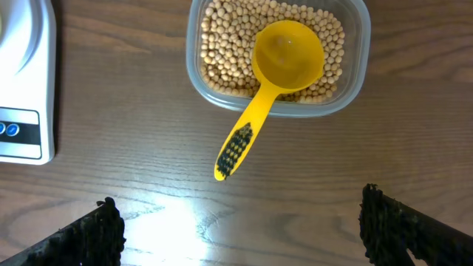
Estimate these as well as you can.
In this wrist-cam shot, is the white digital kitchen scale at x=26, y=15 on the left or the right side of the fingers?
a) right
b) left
b) left
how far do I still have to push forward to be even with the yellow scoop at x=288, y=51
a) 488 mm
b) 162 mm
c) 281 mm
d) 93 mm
b) 162 mm
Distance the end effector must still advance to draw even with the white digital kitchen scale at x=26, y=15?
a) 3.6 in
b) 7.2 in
b) 7.2 in
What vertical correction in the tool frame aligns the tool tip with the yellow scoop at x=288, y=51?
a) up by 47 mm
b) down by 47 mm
a) up by 47 mm
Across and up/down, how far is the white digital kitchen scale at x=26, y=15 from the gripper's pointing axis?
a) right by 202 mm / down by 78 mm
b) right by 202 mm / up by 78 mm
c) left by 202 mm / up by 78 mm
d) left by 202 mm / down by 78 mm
c) left by 202 mm / up by 78 mm
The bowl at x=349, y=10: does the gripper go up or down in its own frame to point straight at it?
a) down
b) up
b) up
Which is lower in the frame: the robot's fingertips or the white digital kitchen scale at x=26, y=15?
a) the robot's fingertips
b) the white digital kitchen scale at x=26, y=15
a) the robot's fingertips
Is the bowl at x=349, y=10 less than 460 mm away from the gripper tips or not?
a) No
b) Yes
b) Yes
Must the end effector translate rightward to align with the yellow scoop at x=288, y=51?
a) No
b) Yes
b) Yes
